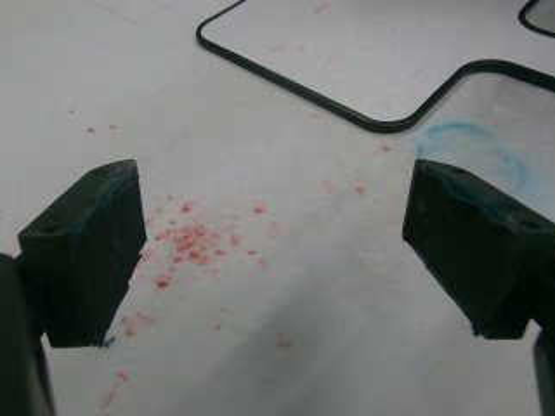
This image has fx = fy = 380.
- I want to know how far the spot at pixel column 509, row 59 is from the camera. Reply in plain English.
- The camera depth at the spot at pixel column 509, row 59 is 0.211 meters.
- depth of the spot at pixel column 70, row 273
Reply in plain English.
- The spot at pixel column 70, row 273 lies at roughly 0.071 meters from the camera.
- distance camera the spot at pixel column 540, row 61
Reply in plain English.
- Relative to the camera, the spot at pixel column 540, row 61 sits at a depth of 0.209 meters.
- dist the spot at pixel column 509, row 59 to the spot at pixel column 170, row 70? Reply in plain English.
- The vector from the spot at pixel column 509, row 59 to the spot at pixel column 170, row 70 has a length of 0.194 meters.
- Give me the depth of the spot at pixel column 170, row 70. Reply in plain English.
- The distance from the camera to the spot at pixel column 170, row 70 is 0.231 meters.
